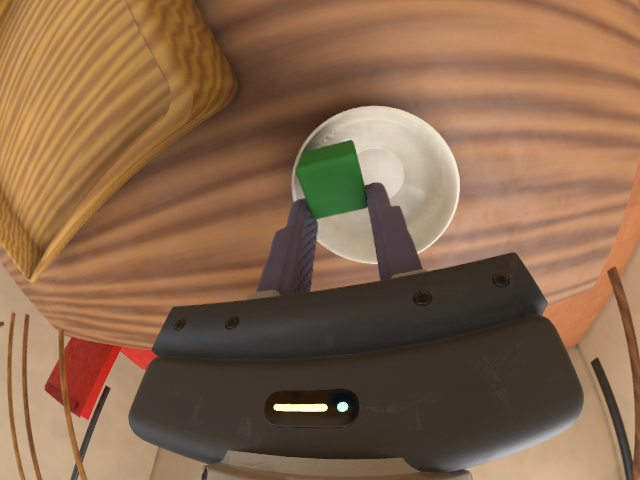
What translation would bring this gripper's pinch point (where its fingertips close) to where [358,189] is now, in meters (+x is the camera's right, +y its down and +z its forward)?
(0.008, -0.006, -0.019)

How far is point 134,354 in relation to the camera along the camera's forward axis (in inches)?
44.66

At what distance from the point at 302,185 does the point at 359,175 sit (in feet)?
0.097

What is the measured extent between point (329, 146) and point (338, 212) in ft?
0.132

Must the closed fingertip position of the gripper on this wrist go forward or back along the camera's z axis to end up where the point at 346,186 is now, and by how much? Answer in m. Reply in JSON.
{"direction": "back", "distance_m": 0.019}

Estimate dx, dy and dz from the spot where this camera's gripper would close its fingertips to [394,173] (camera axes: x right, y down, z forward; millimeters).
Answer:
(44, -30, 38)

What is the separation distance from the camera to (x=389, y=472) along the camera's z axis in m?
0.029

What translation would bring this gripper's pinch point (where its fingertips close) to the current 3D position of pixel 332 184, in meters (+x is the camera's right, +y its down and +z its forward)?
(-0.006, -0.008, -0.019)

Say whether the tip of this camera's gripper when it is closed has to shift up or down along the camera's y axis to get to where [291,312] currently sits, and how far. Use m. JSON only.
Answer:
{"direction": "down", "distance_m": 0.039}

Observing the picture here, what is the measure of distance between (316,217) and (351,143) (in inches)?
1.81

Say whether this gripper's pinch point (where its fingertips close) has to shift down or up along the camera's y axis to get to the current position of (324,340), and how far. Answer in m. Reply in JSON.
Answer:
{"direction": "down", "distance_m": 0.043}

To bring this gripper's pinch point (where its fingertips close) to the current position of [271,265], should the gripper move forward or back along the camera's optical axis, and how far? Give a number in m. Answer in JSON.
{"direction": "back", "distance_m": 0.046}

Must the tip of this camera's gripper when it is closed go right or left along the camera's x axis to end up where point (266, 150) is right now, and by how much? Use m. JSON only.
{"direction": "left", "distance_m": 0.054}

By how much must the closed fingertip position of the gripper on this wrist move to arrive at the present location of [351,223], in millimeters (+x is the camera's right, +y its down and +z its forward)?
(13, 7, 56)

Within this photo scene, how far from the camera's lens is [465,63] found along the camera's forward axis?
5.52 inches

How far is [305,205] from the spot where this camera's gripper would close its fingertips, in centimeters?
2.2

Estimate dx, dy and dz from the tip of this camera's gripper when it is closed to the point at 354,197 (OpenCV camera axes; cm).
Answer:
(0.6, -0.2, -1.6)

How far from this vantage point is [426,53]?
0.464 feet

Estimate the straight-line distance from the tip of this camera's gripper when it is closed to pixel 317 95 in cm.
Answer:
8.6

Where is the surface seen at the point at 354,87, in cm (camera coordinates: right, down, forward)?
(2.4, -10.8, 16.3)
